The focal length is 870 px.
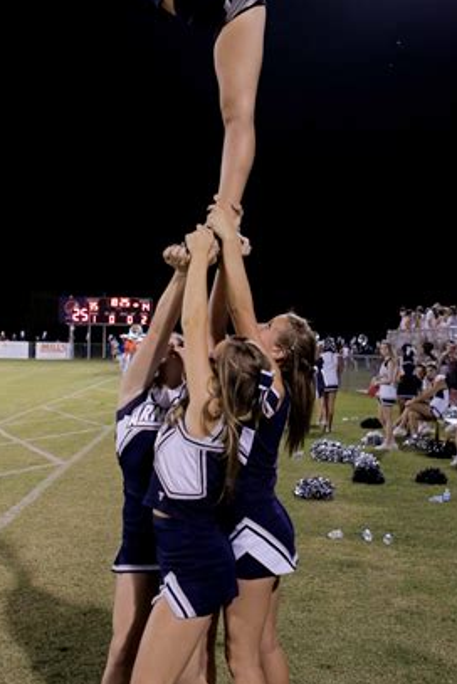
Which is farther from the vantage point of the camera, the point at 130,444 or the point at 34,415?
the point at 34,415

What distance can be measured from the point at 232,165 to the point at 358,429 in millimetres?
15617

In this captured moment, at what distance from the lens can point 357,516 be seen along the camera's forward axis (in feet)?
31.1

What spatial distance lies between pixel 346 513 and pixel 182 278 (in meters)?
6.68

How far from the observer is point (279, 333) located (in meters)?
3.97

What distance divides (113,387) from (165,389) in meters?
24.8

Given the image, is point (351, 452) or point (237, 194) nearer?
point (237, 194)

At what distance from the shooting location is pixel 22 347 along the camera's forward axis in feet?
174

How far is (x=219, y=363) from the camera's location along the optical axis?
324 centimetres

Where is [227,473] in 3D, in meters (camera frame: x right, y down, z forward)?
(-0.01, 0.47, 3.23)

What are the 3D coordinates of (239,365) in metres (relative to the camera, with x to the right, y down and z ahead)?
(0.04, 0.08, 3.20)

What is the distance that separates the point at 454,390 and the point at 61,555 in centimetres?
1130

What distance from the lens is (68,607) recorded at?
605 centimetres

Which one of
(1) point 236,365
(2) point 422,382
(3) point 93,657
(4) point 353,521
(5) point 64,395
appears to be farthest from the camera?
(5) point 64,395

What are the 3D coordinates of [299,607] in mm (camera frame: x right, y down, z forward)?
(483, 1813, 6210)

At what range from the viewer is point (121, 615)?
3817 mm

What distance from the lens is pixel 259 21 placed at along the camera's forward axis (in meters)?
3.39

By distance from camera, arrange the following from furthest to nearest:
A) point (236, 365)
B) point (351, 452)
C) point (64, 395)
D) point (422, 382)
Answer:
point (64, 395) → point (422, 382) → point (351, 452) → point (236, 365)

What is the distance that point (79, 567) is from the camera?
702 centimetres

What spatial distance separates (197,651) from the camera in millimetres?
3417

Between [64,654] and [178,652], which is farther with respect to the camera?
[64,654]

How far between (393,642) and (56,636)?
6.72 ft

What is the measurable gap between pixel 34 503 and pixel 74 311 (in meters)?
46.3
